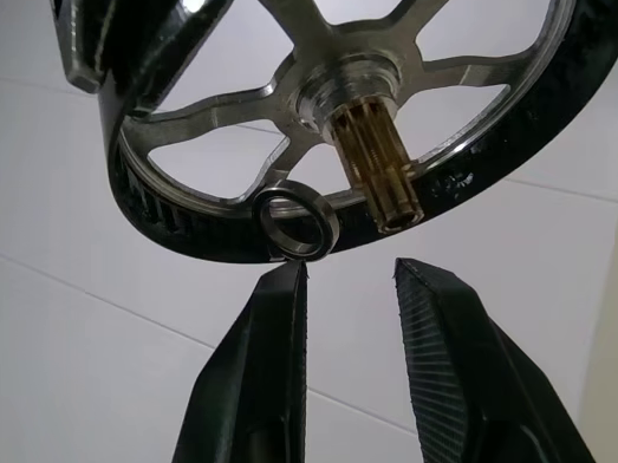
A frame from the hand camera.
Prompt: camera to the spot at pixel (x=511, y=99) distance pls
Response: 10.1 cm

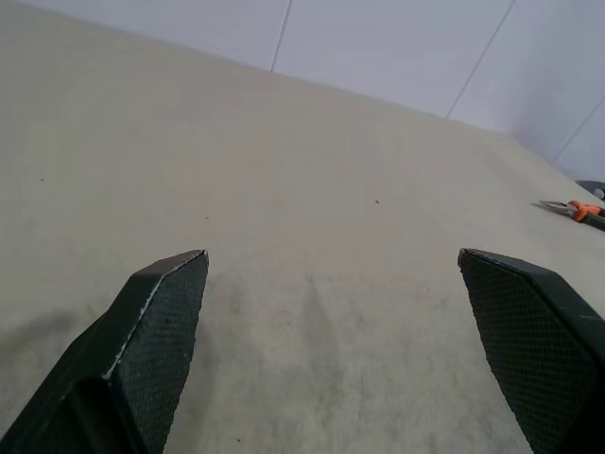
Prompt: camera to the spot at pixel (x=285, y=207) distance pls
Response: 29.4 cm

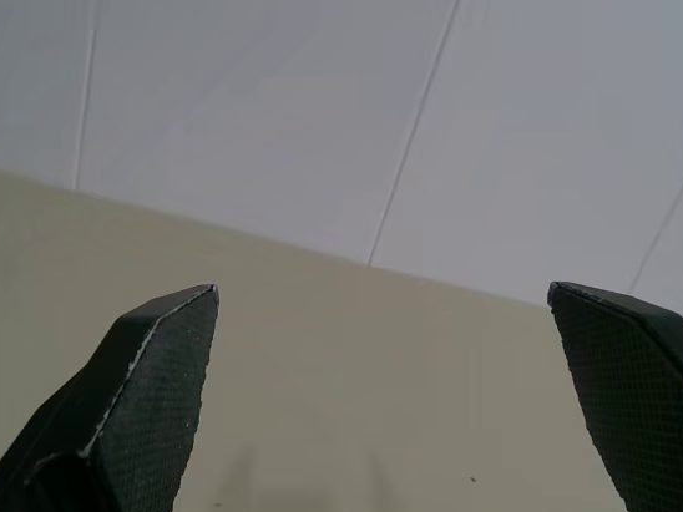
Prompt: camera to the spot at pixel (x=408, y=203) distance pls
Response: 67.2 cm

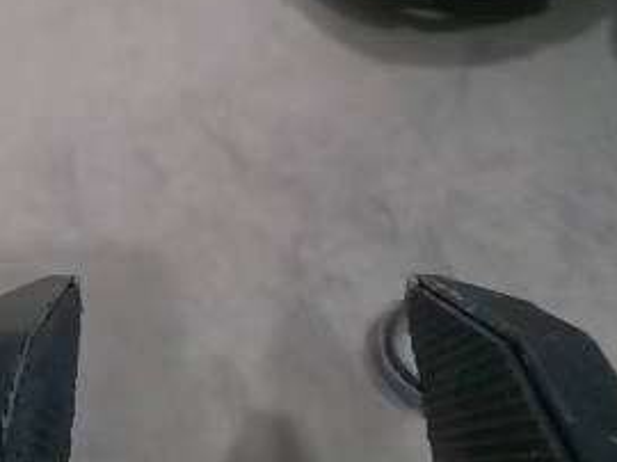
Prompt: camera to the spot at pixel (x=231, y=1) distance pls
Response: 19.4 cm

